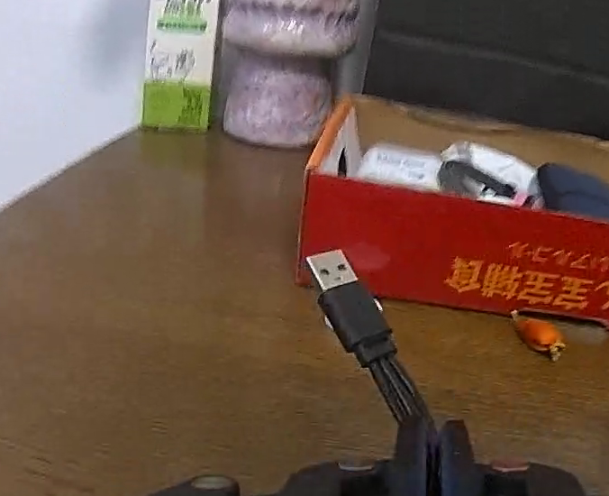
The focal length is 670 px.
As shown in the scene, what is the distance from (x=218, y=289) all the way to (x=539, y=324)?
0.601ft

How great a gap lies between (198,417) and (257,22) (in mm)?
425

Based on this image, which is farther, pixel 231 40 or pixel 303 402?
pixel 231 40

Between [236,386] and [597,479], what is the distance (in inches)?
6.58

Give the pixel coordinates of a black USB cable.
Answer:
(362, 316)

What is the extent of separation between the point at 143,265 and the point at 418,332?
17.1 centimetres

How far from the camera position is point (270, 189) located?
543 millimetres

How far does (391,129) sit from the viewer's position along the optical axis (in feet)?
1.88

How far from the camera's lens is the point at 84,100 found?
0.81m

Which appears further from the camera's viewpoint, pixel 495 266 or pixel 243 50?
pixel 243 50

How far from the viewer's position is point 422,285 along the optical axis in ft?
1.25

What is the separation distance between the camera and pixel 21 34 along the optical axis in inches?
31.11

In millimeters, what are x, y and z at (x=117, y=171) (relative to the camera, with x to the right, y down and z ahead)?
(-160, -64, 558)

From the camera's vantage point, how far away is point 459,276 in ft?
1.23

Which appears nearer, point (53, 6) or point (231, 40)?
point (231, 40)

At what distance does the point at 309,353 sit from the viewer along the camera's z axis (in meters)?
0.34

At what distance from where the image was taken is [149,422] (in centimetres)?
27.8

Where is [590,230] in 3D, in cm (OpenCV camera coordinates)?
(15.6, -1.0, 34.8)
